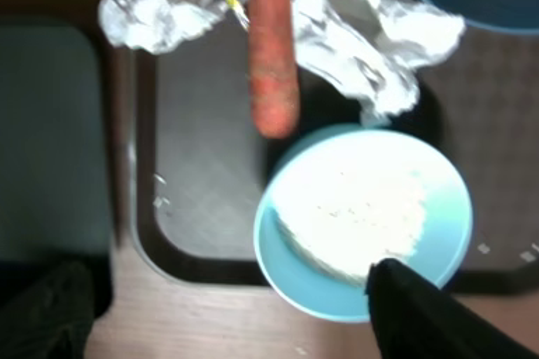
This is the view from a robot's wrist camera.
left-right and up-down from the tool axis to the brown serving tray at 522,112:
18.3 cm right / 4.5 cm down.
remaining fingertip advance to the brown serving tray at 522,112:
18.3 cm.
